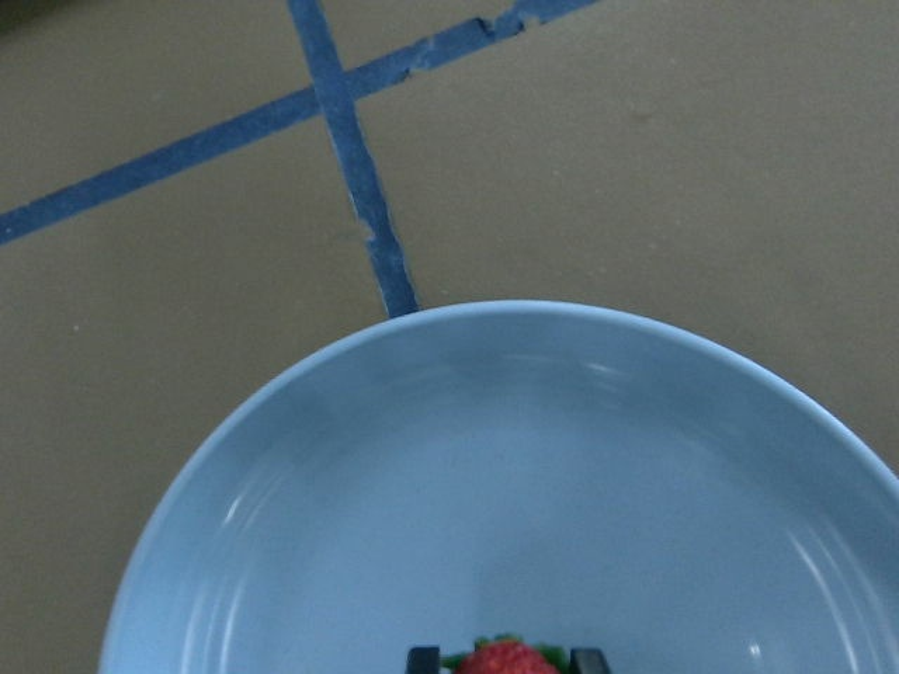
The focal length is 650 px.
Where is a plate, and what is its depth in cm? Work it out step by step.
Pixel: (548, 471)
Endpoints: (500, 302), (500, 631)
Span in pixels = 631 − 302 = 329 px
True span ≈ 8.3 cm
Depth = focal length × true span / span in pixels = 650 × 8.3 / 329 = 16.4 cm
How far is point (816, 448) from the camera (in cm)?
13.9
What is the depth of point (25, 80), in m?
0.210
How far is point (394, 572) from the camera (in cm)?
16.8
